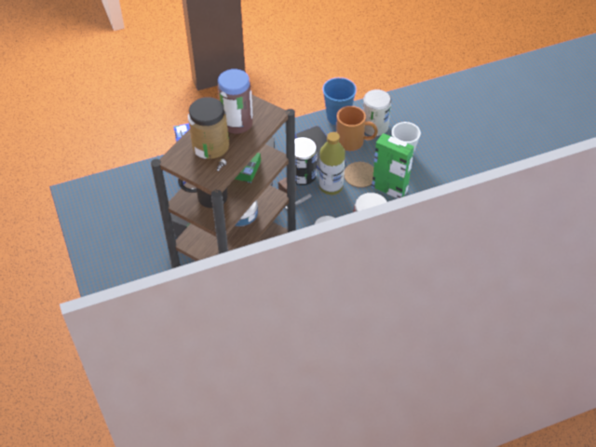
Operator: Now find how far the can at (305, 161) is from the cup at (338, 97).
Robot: 0.30 m.
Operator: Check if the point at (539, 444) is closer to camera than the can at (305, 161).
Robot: No.
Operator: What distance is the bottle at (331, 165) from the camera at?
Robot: 2.18 m.
